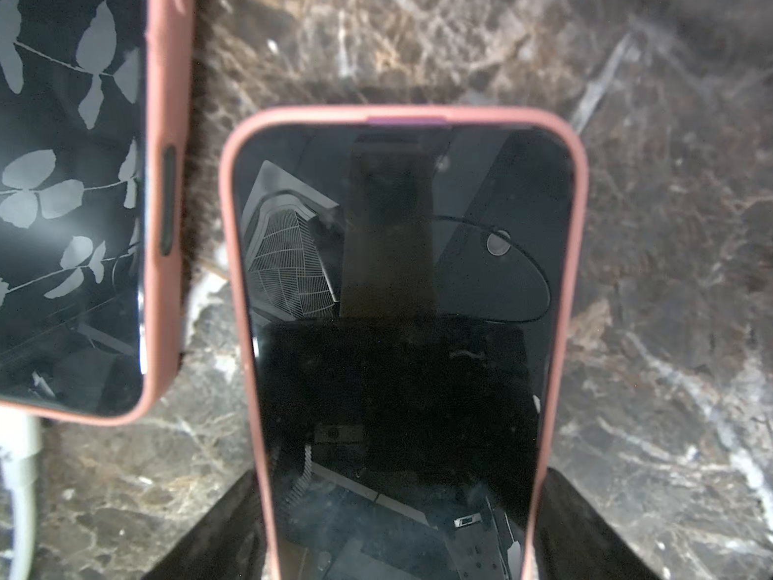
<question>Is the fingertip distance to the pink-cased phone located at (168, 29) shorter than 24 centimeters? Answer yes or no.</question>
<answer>yes</answer>
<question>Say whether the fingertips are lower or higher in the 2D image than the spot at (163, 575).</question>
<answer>higher</answer>
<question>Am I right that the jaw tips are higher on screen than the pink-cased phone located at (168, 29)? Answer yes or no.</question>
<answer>no</answer>
